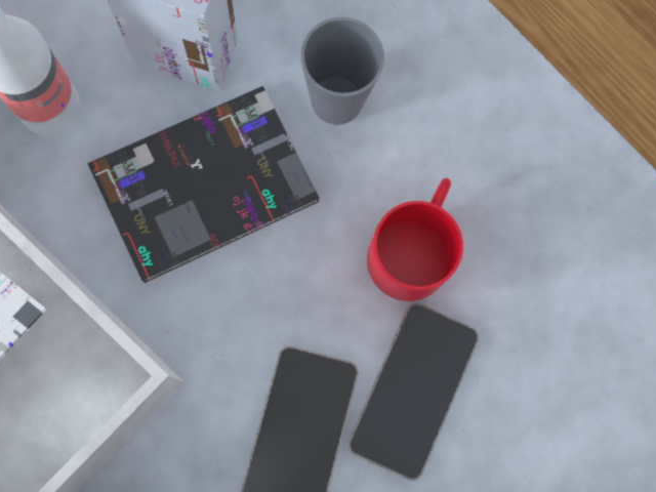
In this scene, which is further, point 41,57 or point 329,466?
point 329,466

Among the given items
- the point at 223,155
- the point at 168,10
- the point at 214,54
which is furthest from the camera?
the point at 223,155

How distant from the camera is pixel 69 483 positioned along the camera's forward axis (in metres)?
0.776

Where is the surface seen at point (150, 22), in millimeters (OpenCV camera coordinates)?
(-151, -191, 817)

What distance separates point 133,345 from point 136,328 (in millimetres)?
124

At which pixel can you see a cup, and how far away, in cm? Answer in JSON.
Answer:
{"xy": [340, 68], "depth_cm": 92.5}

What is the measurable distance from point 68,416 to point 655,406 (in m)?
0.549

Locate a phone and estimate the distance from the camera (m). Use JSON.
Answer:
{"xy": [413, 392], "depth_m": 0.883}

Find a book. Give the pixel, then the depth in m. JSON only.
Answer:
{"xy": [203, 183], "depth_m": 0.908}

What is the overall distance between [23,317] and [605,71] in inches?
53.11

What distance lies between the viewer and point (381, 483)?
2.870 ft

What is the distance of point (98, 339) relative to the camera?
2.912ft

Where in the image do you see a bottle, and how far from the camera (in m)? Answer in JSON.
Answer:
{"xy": [18, 67], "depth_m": 0.778}

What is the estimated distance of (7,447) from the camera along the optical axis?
2.843 ft

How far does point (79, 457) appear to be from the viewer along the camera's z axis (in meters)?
0.754

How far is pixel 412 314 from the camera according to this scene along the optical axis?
89.7cm

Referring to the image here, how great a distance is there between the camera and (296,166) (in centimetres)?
91.4

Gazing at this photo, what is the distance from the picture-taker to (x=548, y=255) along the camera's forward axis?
3.021 feet

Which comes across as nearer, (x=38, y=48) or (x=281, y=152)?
(x=38, y=48)

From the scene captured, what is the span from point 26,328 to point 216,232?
0.637 feet

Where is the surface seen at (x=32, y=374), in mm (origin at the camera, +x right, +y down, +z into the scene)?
(-270, 117, 879)
